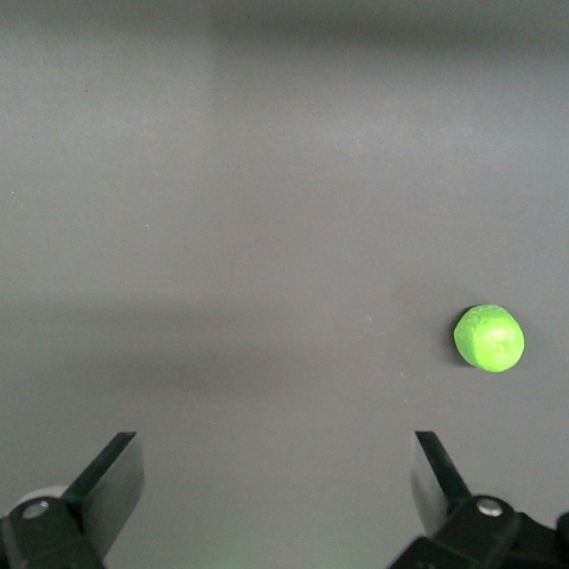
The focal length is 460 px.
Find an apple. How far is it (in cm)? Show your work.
Position in the image: (491, 338)
Edges: (464, 313), (515, 364)
Size in the image = √((515 - 464)² + (364 - 313)²) = 72 px
True size ≈ 8.0 cm
Depth = focal length · true size / size in the image = 460 · 8.0 / 72 = 51.1 cm
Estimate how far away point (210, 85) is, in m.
0.515
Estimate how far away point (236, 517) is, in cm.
63.0
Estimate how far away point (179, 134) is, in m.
0.526
